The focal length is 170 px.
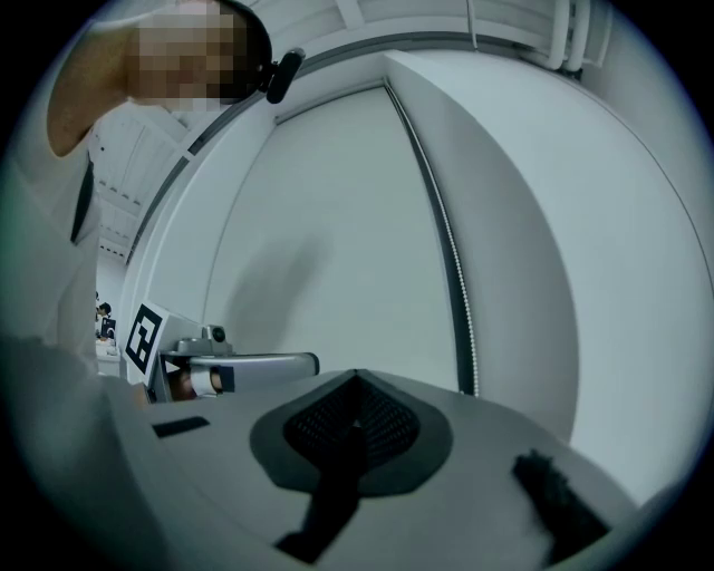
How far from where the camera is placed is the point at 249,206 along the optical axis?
0.541 metres

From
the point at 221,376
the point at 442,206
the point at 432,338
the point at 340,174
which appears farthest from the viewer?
the point at 340,174

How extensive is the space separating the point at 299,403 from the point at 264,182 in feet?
2.525

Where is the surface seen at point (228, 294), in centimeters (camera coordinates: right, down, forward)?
(-40.6, 2.4, 44.5)

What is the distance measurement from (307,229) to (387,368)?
36.8cm

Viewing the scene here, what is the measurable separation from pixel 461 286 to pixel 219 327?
14.88 inches

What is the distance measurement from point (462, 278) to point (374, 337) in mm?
201

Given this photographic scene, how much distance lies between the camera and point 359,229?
1.191 feet

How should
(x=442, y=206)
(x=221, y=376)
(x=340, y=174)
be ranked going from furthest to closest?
1. (x=340, y=174)
2. (x=442, y=206)
3. (x=221, y=376)

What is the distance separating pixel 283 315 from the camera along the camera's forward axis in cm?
36.1

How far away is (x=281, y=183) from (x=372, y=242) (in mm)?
448

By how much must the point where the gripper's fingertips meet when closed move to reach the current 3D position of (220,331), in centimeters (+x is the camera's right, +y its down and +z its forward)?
(-15.0, -0.2, 4.9)

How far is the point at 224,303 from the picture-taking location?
0.442 metres

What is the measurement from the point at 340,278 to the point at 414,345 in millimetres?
191

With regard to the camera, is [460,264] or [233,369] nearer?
[233,369]

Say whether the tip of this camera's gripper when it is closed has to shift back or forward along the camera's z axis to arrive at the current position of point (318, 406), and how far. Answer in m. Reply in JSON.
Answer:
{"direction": "back", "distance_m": 0.034}

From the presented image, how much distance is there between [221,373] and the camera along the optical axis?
0.100m

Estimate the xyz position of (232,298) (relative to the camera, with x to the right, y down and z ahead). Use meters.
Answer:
(-0.378, 0.033, 0.433)

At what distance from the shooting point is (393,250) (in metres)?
0.328

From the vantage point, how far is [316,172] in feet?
1.561

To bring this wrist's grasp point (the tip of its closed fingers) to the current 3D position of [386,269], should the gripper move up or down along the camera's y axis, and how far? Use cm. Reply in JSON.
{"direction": "up", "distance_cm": 8.7}

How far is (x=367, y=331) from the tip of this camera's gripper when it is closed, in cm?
19.7

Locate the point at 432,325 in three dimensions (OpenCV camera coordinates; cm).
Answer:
(12.6, 6.6, 27.4)

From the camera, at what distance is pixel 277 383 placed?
0.114 metres

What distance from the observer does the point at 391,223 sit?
1.132 ft

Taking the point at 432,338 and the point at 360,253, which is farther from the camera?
the point at 360,253

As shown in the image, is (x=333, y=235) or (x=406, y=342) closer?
(x=406, y=342)
